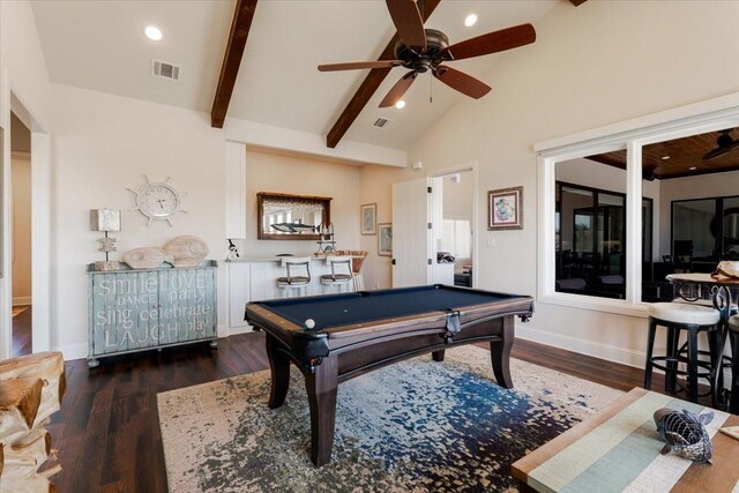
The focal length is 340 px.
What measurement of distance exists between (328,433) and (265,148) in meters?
4.66

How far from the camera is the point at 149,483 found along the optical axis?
6.12 ft

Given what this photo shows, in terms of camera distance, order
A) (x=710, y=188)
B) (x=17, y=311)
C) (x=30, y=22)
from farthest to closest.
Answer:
(x=17, y=311) > (x=710, y=188) > (x=30, y=22)

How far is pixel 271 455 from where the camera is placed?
2.10 m

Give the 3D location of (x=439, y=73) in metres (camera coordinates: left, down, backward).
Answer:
(-0.60, -1.48, -2.93)

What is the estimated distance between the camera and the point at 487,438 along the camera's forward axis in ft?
7.41

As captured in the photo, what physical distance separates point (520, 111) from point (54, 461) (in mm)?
5489

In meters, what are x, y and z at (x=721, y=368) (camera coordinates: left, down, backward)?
(-2.77, 0.96, -2.69)

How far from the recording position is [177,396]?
2.90 metres

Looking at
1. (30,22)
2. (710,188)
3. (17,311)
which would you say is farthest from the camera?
(17,311)

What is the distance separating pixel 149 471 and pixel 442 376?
2.36m

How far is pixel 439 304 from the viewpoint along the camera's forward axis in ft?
9.20

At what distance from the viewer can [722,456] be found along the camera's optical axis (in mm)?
1379

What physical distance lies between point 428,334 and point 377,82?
138 inches

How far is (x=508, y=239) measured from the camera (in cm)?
464

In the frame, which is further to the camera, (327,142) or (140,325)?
(327,142)

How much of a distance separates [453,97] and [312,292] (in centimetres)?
377

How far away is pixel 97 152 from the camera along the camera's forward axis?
4.08m

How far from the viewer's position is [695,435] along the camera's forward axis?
135 centimetres

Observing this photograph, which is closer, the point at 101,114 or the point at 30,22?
the point at 30,22

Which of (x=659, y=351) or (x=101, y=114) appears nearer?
(x=659, y=351)

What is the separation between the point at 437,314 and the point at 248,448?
1.47 meters

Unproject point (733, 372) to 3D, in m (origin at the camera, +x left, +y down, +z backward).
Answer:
(-2.58, 0.89, -2.43)
